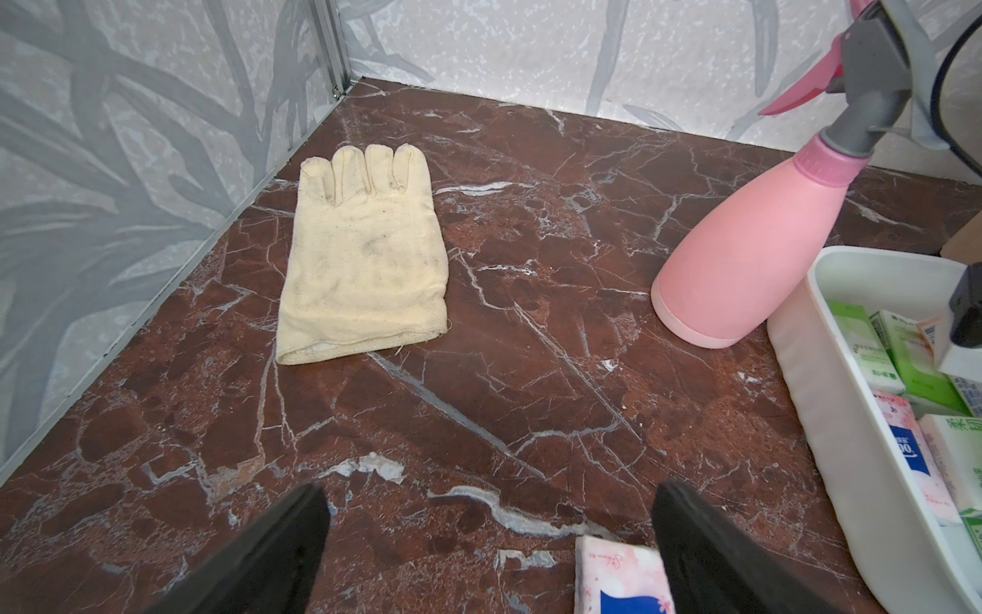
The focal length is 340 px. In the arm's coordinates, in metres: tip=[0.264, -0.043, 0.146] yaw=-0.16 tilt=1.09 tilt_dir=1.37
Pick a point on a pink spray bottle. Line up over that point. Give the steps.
Pink spray bottle: at (741, 261)
Spot straight below the gripper: (471, 536)
Offset right in the picture ≈ 0.174 m
Offset up in the picture ≈ 0.142 m
Picture right, in the arm's axes = (cos(yaw), sin(yaw)) = (cos(-0.16), sin(-0.16)) = (0.987, -0.159)
Picture up, in the arm's axes = (-sin(yaw), cos(yaw)) = (0.159, 0.987)
Move = offset right × picture right + offset up × picture up = 0.174 × (0.987, -0.159) + 0.142 × (0.159, 0.987) = (0.194, 0.112) m
Target = tip + move = (0.264, -0.043) + (0.194, 0.112) = (0.458, 0.069) m
Distance to move = √(0.194² + 0.112²) = 0.224 m
Lined up to begin with (within 0.02 m)? 0.224 ≥ 0.02, so no
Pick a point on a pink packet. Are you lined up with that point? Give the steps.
Pink packet: at (895, 406)
Spot straight below the gripper: (471, 536)
Offset right in the picture ≈ 0.287 m
Offset up in the picture ≈ 0.071 m
Picture right, in the arm's axes = (cos(yaw), sin(yaw)) = (cos(-0.16), sin(-0.16)) = (0.987, -0.159)
Picture up, in the arm's axes = (-sin(yaw), cos(yaw)) = (0.159, 0.987)
Move = offset right × picture right + offset up × picture up = 0.287 × (0.987, -0.159) + 0.071 × (0.159, 0.987) = (0.295, 0.024) m
Target = tip + move = (0.264, -0.043) + (0.295, 0.024) = (0.559, -0.019) m
Distance to move = √(0.295² + 0.024²) = 0.296 m
Lined up (within 0.02 m)? 0.296 ≥ 0.02, so no
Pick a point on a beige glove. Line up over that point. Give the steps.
Beige glove: at (366, 269)
Spot straight below the gripper: (471, 536)
Offset right in the picture ≈ -0.099 m
Offset up in the picture ≈ 0.188 m
Picture right, in the arm's axes = (cos(yaw), sin(yaw)) = (cos(-0.16), sin(-0.16)) = (0.987, -0.159)
Picture up, in the arm's axes = (-sin(yaw), cos(yaw)) = (0.159, 0.987)
Move = offset right × picture right + offset up × picture up = -0.099 × (0.987, -0.159) + 0.188 × (0.159, 0.987) = (-0.068, 0.201) m
Target = tip + move = (0.264, -0.043) + (-0.068, 0.201) = (0.196, 0.158) m
Distance to move = √((-0.068)² + 0.201²) = 0.212 m
Lined up to begin with (within 0.02 m)? 0.212 ≥ 0.02, so no
